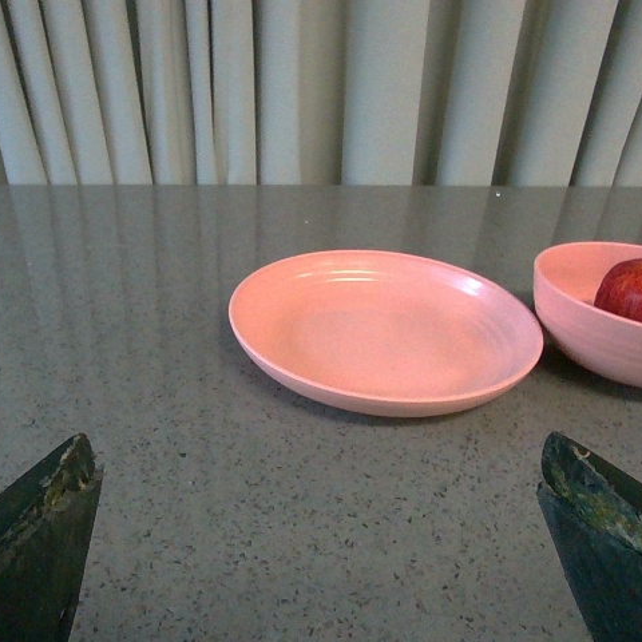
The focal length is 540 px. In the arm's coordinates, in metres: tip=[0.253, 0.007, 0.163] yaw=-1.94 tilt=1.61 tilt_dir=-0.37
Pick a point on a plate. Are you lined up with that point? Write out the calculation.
Plate: pixel (388, 328)
Where the gripper would land if lowered straight down: below the image
Gap right in the image ~ 0.082 m
Gap up in the image ~ 0.247 m
Image right, in the arm's axes = (cos(yaw), sin(yaw)) = (cos(-1.94), sin(-1.94)) = (-0.361, -0.933)
Image up, in the arm's axes = (-sin(yaw), cos(yaw)) = (0.933, -0.361)
Move = gap right * image right + gap up * image up = 0.082 * (-0.361, -0.933) + 0.247 * (0.933, -0.361) = (0.201, -0.166) m
Goal = tip + move = (0.253, 0.007) + (0.201, -0.166) = (0.454, -0.159) m
Length of the move = sqrt(0.201**2 + (-0.166)**2) = 0.261 m
Lined up (within 0.02 m)? 0.261 >= 0.02, so no
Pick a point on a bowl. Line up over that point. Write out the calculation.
Bowl: pixel (609, 336)
Where the gripper would land if lowered straight down: below the image
Gap right in the image ~ 0.179 m
Gap up in the image ~ 0.168 m
Image right, in the arm's axes = (cos(yaw), sin(yaw)) = (cos(-1.94), sin(-1.94)) = (-0.361, -0.933)
Image up, in the arm's axes = (-sin(yaw), cos(yaw)) = (0.933, -0.361)
Move = gap right * image right + gap up * image up = 0.179 * (-0.361, -0.933) + 0.168 * (0.933, -0.361) = (0.092, -0.228) m
Goal = tip + move = (0.253, 0.007) + (0.092, -0.228) = (0.345, -0.221) m
Length of the move = sqrt(0.092**2 + (-0.228)**2) = 0.246 m
Already lined up (within 0.02 m)? 0.246 >= 0.02, so no
